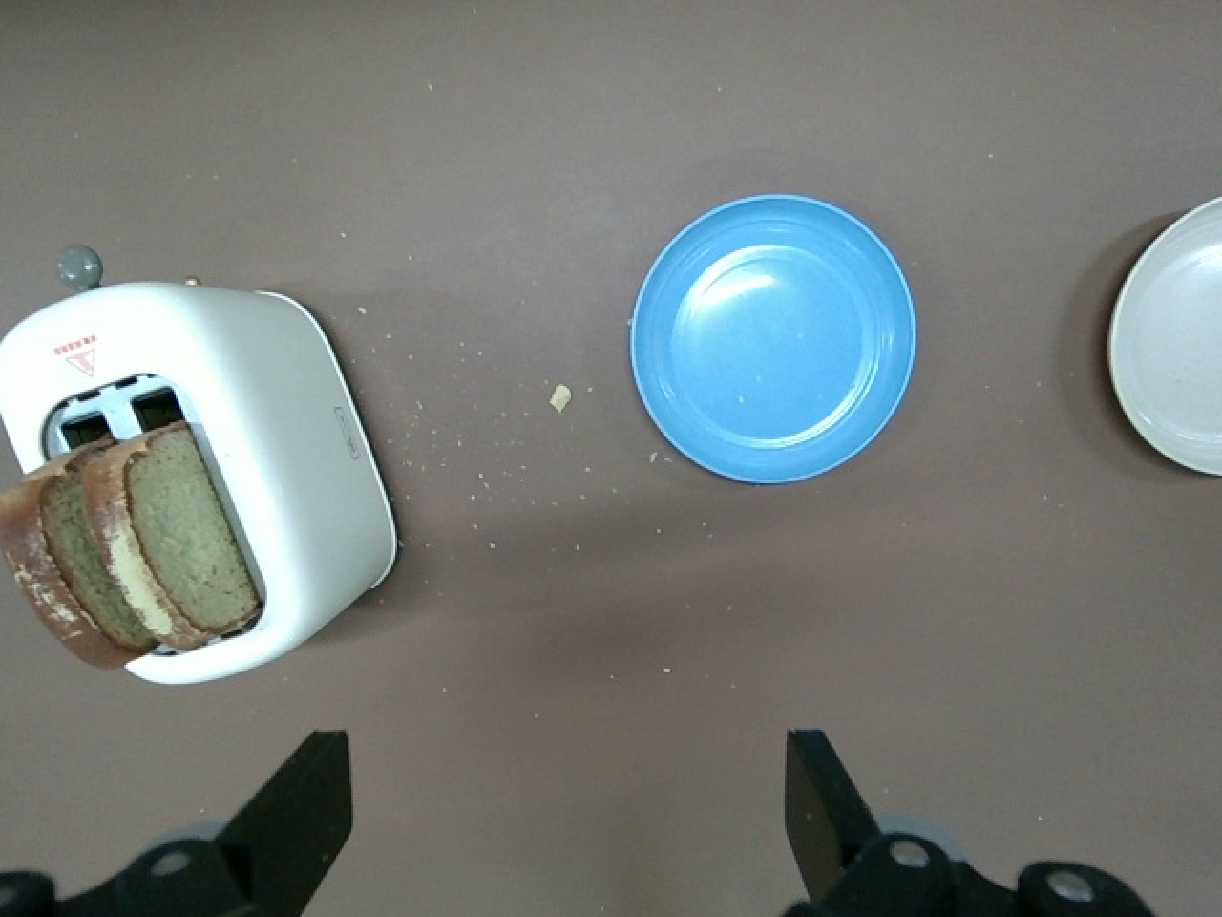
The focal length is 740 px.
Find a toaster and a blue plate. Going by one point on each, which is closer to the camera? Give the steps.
Toaster: at (121, 362), depth ≈ 38.6 cm
Blue plate: at (774, 323), depth ≈ 52.5 cm
Comparison: 38.6 < 52.5
Closer: toaster
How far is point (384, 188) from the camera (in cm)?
52.3
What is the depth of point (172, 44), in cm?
51.1
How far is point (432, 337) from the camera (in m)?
0.539
